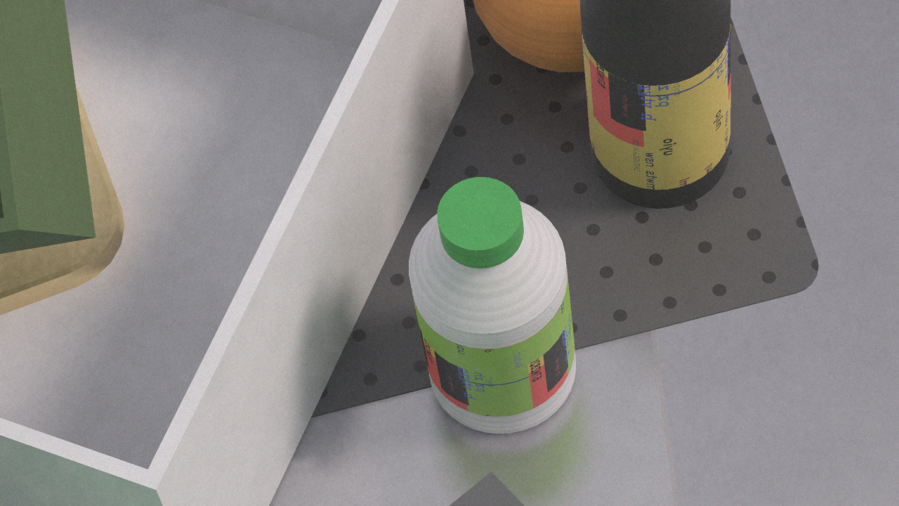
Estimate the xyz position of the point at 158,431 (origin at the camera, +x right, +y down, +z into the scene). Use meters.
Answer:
(-0.113, 0.069, 1.071)

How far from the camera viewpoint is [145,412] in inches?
42.34

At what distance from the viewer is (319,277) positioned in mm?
1028

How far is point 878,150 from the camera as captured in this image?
2122 mm

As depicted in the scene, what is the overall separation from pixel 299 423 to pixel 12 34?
0.638 feet

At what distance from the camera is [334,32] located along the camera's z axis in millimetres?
1148

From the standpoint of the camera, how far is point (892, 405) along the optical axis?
201.5 cm

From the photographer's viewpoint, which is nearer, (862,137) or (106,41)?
(106,41)

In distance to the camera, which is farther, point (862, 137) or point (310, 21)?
point (862, 137)

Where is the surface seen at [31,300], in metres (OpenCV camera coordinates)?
(-0.167, 0.019, 1.102)

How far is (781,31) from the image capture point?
2184 mm

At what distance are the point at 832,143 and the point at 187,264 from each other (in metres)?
1.10

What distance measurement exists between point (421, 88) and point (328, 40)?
0.09 metres

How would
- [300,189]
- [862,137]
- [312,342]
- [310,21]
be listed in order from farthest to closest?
1. [862,137]
2. [310,21]
3. [312,342]
4. [300,189]

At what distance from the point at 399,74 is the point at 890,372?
3.446 ft

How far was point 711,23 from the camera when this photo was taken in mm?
1013

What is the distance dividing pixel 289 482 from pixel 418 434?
0.05m

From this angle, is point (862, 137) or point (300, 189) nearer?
point (300, 189)

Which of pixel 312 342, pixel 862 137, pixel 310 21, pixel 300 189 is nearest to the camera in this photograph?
pixel 300 189

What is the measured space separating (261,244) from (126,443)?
5.41 inches

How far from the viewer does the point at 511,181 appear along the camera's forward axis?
1116mm

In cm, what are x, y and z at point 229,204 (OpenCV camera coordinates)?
(-8.9, -2.0, 111.9)

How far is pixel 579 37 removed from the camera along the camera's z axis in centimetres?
109.0
